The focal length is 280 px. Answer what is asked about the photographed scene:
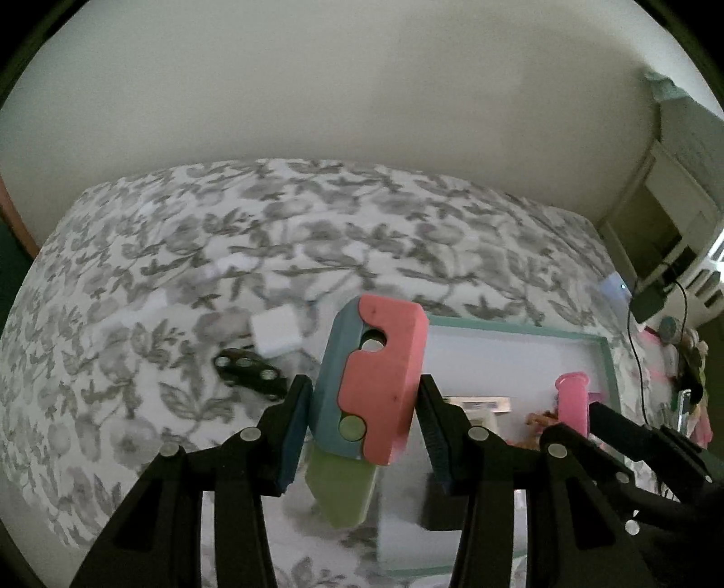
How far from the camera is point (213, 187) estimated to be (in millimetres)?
381

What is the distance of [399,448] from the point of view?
0.10 meters

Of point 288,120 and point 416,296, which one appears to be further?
point 288,120

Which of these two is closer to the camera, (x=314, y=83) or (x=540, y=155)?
(x=314, y=83)

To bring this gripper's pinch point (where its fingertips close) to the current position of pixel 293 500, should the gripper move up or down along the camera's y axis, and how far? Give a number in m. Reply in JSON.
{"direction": "down", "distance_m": 0.124}

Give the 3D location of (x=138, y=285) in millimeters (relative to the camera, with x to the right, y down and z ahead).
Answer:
(-291, -33, 279)

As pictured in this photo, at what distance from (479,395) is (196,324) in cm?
29.9

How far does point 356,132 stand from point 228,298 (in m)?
0.36

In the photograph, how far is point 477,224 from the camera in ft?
1.22

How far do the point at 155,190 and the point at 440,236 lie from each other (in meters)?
0.51

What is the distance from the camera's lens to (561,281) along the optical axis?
33.5 centimetres

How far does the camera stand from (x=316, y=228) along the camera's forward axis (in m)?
0.34

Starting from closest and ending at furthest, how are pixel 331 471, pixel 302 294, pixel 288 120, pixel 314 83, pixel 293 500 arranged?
pixel 331 471 → pixel 293 500 → pixel 302 294 → pixel 314 83 → pixel 288 120

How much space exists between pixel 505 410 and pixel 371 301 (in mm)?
187

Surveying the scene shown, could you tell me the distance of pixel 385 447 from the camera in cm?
9.4

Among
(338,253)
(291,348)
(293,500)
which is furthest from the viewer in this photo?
(338,253)

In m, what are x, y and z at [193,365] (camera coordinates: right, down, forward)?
(-0.167, 0.055, 0.239)

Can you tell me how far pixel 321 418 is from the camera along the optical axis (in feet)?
0.33

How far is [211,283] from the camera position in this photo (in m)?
0.28

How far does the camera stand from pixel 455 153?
43.4cm

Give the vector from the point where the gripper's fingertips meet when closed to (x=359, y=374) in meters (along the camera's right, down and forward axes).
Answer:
(0.000, -0.010, -0.026)

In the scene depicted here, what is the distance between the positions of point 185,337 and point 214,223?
6.89 inches

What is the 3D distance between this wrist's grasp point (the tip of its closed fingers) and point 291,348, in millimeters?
132

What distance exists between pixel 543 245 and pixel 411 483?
1.289 feet

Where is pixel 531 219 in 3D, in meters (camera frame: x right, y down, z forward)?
(0.298, -0.159, 0.401)

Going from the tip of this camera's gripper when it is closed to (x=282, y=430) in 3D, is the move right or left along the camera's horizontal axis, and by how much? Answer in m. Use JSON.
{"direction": "left", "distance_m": 0.025}

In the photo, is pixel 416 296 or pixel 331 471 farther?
pixel 416 296
